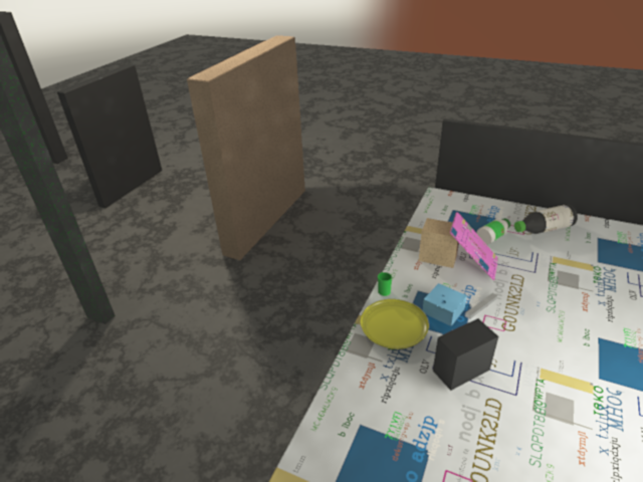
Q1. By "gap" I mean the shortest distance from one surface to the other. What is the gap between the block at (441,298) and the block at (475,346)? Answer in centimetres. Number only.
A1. 7.6

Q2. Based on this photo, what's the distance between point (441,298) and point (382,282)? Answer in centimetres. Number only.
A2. 13.8

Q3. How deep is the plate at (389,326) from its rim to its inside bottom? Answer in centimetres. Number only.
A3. 1.1

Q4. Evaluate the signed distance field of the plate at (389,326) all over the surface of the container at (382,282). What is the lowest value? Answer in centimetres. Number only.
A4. 2.5

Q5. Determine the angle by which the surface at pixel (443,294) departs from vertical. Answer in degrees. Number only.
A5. 90

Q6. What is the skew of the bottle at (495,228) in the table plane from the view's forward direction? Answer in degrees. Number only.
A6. 53

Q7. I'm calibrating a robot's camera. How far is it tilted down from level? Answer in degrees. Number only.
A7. 36

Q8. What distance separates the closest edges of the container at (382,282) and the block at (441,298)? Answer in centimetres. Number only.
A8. 9.0

